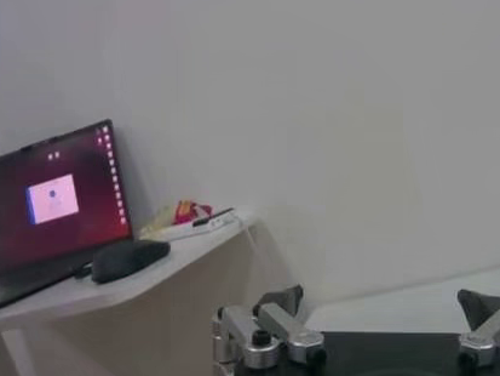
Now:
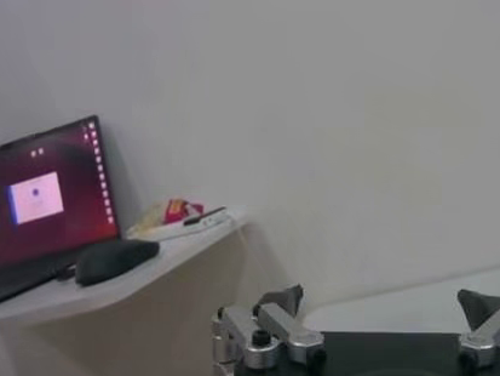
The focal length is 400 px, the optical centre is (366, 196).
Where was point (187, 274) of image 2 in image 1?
[196, 273]
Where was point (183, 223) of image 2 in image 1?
[192, 224]
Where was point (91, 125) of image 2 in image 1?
[105, 129]
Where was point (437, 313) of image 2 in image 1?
[437, 313]
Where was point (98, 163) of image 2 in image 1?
[111, 165]
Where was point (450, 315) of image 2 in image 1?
[450, 315]
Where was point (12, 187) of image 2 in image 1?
[30, 189]
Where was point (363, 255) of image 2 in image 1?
[366, 255]
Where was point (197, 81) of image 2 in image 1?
[206, 87]
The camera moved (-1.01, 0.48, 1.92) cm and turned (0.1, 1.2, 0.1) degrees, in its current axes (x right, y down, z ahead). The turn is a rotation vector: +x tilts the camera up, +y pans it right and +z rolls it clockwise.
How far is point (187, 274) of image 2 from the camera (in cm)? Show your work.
In image 1: (196, 273)
Lens distortion: small
Without the rotation = (196, 273) rotated by (-0.1, -1.2, -0.1) degrees = (186, 275)
Disparity in x = 186 - 187 = -1 px, too small to triangulate
Depth by eye ~ 76.3 cm
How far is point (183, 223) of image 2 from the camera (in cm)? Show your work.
In image 1: (192, 224)
Lens distortion: small
Without the rotation = (192, 224) rotated by (-0.1, -1.2, -0.1) degrees = (182, 225)
Disparity in y = 225 - 223 = 2 px, too small to triangulate
Depth by eye ~ 63.0 cm
